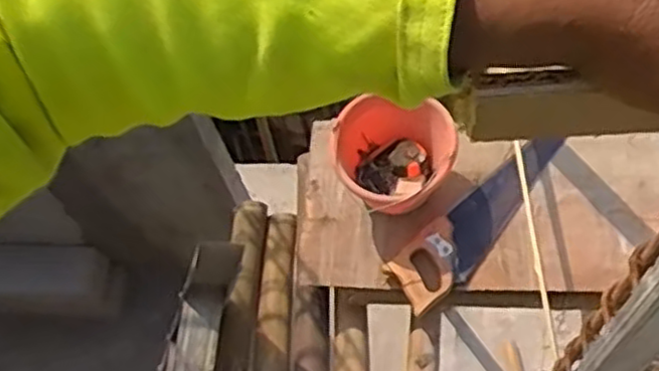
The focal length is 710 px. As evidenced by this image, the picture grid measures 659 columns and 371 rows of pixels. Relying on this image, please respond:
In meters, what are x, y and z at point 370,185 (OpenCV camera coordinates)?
(0.089, 0.000, 1.516)

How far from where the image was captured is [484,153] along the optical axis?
58.70 inches

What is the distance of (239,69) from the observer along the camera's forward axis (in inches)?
9.66

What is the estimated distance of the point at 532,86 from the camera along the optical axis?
0.25 m

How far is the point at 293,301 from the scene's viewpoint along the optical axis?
149.5cm

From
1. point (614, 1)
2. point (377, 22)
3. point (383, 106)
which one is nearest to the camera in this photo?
point (614, 1)

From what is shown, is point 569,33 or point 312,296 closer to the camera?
point 569,33

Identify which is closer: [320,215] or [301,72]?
[301,72]

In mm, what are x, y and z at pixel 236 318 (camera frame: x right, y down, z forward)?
(-194, 281, 1543)

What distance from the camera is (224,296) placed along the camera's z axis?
4.708ft

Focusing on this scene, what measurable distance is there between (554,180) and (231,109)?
4.264 ft

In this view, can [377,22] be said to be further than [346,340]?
No

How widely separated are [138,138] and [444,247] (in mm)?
1769

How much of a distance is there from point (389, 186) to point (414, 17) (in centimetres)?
126.6

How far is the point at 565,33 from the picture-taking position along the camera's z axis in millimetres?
219

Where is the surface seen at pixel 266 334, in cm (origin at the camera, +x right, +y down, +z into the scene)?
(-12.8, 30.4, 148.5)

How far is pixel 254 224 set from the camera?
5.277 ft

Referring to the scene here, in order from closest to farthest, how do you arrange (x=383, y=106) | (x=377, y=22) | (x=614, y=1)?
(x=614, y=1) → (x=377, y=22) → (x=383, y=106)

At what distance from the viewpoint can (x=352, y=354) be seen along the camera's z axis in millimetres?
1454

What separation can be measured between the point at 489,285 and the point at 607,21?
121.7 centimetres

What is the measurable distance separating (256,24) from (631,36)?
122 mm

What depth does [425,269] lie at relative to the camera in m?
1.39

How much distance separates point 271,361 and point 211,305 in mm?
166
